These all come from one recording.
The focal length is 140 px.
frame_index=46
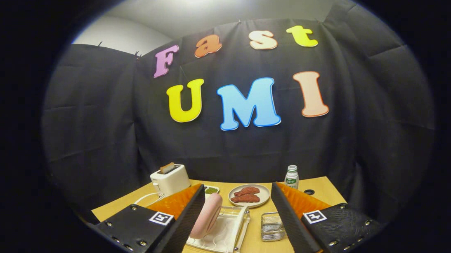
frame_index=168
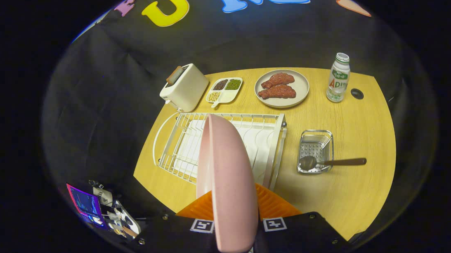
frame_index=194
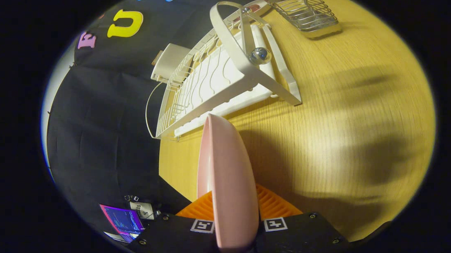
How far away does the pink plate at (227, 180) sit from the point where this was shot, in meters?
around 0.072 m
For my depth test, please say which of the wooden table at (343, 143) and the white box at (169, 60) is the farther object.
the white box
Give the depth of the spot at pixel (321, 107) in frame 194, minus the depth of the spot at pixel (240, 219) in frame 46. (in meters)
-0.194 m
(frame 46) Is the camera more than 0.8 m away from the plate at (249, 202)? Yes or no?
no
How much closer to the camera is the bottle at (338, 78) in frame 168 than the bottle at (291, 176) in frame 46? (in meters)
0.191 m
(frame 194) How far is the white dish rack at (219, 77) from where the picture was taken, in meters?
around 0.285 m
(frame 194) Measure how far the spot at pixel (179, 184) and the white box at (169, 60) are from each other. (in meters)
around 0.547 m
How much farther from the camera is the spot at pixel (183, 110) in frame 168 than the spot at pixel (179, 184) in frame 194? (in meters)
0.313 m
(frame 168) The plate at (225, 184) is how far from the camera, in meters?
around 0.071 m
